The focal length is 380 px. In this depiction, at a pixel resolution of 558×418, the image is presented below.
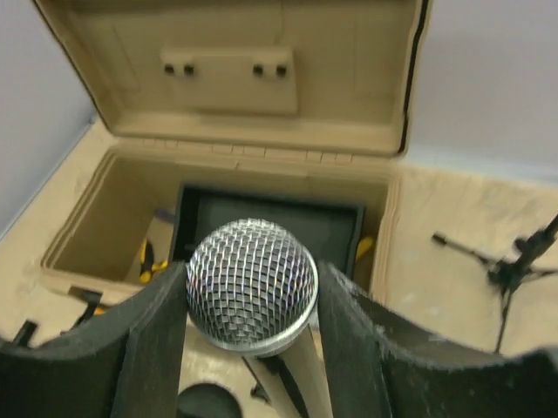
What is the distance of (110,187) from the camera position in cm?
58.1

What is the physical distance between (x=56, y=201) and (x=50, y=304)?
24.1 centimetres

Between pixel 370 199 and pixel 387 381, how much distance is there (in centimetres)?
46.1

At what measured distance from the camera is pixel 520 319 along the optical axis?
52.7 cm

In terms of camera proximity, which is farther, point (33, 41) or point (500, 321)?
point (33, 41)

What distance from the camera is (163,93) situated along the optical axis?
54.1 cm

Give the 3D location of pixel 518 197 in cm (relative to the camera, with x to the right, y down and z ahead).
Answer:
(38.4, -1.9, 62.7)

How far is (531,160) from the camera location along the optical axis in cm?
64.2

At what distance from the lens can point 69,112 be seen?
35.59 inches

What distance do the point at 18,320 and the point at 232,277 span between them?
71.5 centimetres

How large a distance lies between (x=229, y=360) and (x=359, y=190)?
1.024 feet

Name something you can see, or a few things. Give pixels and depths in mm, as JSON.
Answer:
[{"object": "small tripod", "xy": [526, 261], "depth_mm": 453}]

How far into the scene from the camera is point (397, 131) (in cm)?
46.5

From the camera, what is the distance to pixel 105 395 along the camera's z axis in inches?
2.45

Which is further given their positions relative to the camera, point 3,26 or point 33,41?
point 33,41

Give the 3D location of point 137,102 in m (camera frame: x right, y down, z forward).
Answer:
(-0.219, -0.164, 0.571)

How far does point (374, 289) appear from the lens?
1.344 ft

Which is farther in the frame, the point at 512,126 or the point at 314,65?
the point at 512,126
